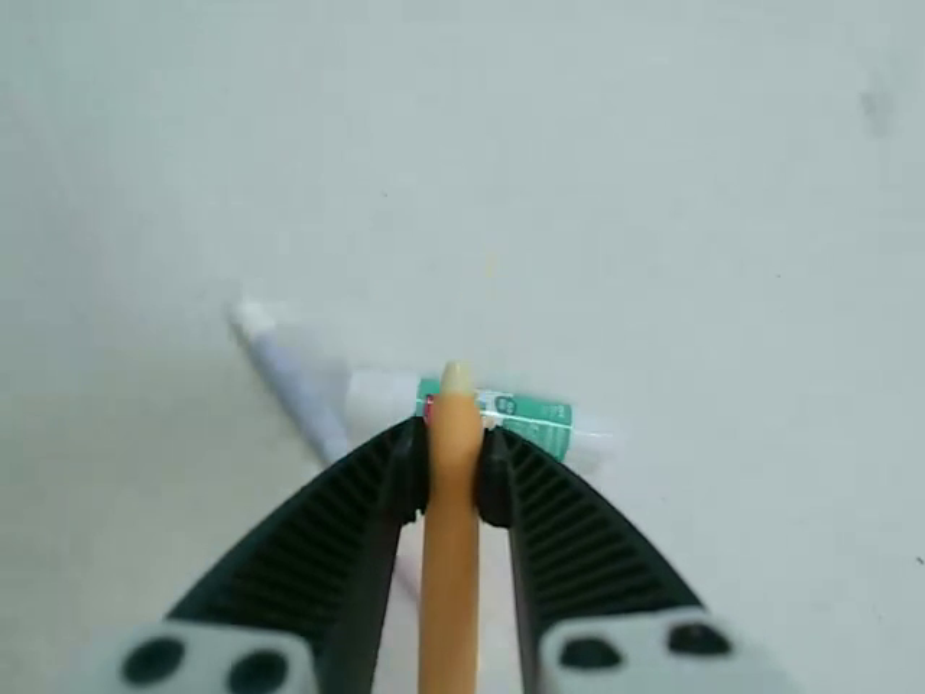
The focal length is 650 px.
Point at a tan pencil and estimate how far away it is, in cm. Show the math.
Pixel: (448, 647)
Edges: (426, 527), (478, 528)
Size in pixels = √((478 − 426)² + (528 − 527)²) = 52 px
Actual size ≈ 1.1 cm
Distance from the camera = focal length × actual size / size in pixels = 650 × 1.1 / 52 = 13.8 cm
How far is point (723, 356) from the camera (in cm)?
23.6
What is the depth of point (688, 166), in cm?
23.8
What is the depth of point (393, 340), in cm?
23.2
